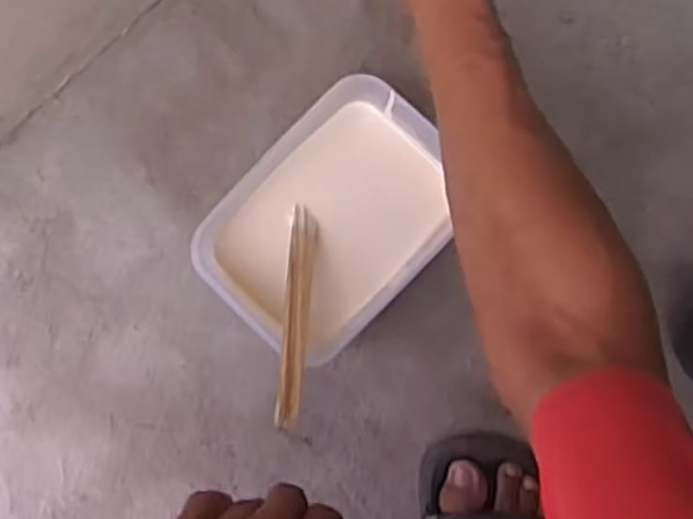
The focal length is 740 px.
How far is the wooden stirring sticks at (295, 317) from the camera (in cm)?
54.5
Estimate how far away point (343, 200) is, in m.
0.541
